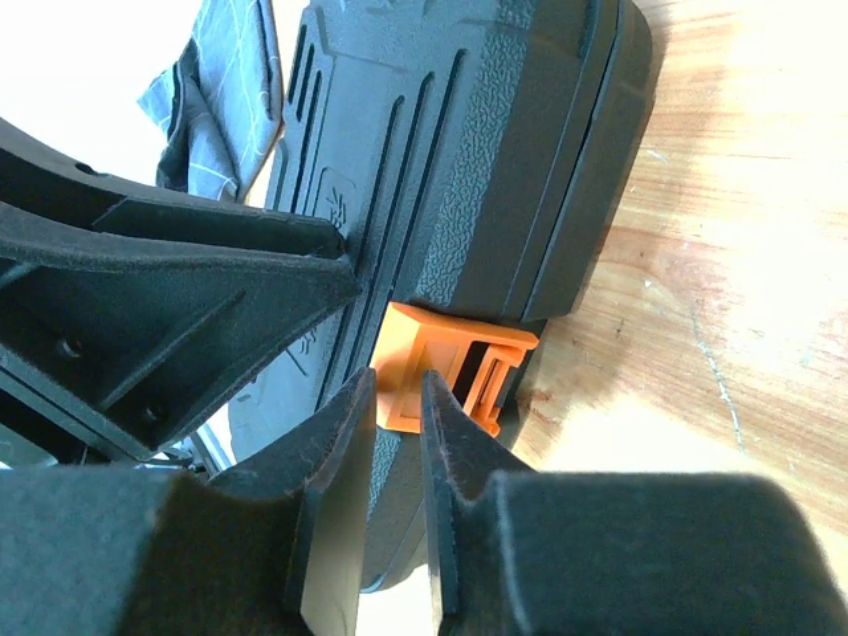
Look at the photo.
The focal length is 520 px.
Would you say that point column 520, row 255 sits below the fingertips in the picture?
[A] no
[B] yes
A
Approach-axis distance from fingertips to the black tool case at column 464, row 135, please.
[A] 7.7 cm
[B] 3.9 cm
B
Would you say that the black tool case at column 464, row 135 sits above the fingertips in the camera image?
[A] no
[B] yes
B
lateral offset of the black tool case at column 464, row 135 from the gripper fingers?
right: 1.8 cm
